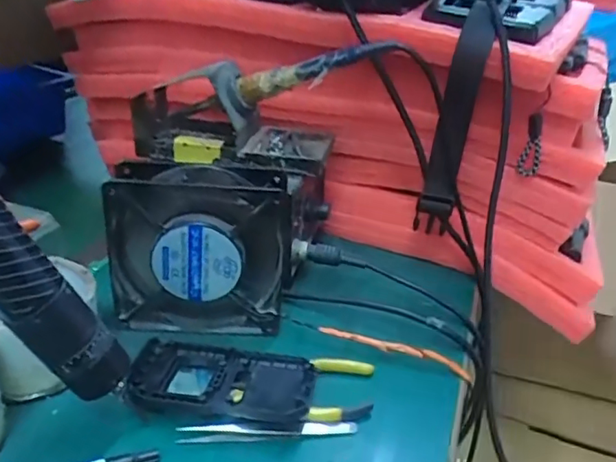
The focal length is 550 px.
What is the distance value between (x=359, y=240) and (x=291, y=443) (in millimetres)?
258

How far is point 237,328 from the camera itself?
1.353ft

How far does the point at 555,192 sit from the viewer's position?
0.468 meters

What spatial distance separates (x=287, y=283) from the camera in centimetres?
45.8

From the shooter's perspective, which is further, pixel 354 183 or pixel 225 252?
pixel 354 183

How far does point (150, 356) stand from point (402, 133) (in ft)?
0.924

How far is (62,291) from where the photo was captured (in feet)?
0.914

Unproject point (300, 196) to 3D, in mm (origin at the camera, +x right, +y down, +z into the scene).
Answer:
(-6, -28, 452)

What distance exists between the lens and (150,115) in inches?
18.59

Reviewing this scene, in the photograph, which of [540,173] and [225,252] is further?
[540,173]

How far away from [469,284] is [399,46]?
0.220 meters

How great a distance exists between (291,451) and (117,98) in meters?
0.437

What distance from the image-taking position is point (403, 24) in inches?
16.91

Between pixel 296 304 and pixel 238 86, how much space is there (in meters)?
0.179

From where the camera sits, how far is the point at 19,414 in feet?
1.077

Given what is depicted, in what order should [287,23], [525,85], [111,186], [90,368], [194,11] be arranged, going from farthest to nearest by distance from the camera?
[194,11] > [287,23] > [525,85] > [111,186] > [90,368]

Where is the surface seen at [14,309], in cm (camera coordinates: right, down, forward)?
(-14.0, 3.7, 26.4)

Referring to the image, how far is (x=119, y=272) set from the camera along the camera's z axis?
0.389 metres

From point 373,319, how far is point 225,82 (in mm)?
221

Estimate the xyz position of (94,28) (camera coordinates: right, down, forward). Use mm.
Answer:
(-226, -214, 585)

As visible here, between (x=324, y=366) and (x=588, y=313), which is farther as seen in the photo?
(x=588, y=313)

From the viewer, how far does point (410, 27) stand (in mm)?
425

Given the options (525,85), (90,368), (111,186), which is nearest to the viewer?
(90,368)
